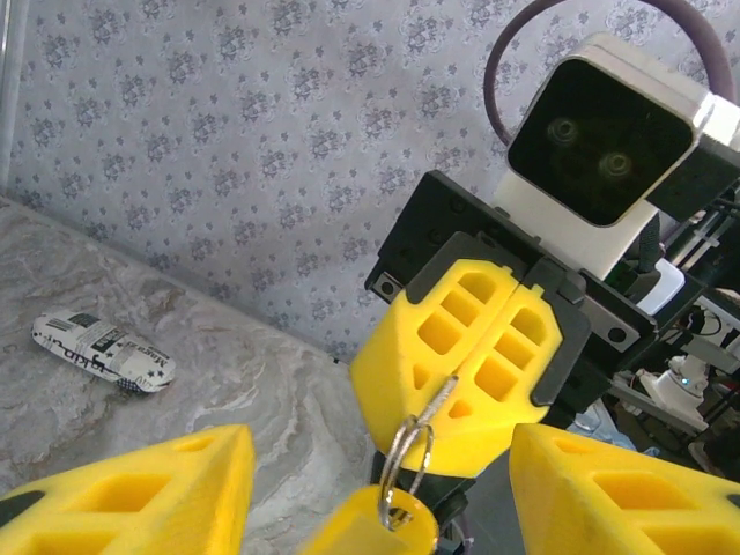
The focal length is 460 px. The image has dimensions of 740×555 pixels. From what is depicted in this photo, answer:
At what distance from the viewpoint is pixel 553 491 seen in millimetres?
72

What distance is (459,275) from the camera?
0.137 metres

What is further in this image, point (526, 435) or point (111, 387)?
point (111, 387)

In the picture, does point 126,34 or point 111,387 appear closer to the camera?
point 111,387

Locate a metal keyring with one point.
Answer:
(401, 451)

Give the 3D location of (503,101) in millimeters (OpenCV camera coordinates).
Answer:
(181, -250, 638)

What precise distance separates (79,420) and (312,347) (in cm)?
35.4

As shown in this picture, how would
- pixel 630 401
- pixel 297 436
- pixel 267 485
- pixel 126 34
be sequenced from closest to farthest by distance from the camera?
pixel 267 485 < pixel 297 436 < pixel 126 34 < pixel 630 401

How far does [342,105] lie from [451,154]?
174 mm

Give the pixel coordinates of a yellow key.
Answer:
[376, 526]

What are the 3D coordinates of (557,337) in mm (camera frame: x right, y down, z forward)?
(54, 17, 134)

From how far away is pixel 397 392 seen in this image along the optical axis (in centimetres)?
11.3

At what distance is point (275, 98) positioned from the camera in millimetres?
661

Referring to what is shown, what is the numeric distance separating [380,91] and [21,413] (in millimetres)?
574

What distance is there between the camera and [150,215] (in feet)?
2.489

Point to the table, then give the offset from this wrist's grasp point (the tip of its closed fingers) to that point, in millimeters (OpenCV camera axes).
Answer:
[232,383], offset (-194, 107, 518)

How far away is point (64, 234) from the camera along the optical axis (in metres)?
0.687

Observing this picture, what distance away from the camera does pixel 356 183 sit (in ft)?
2.310

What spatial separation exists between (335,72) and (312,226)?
0.234 m

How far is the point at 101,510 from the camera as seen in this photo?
0.067 m
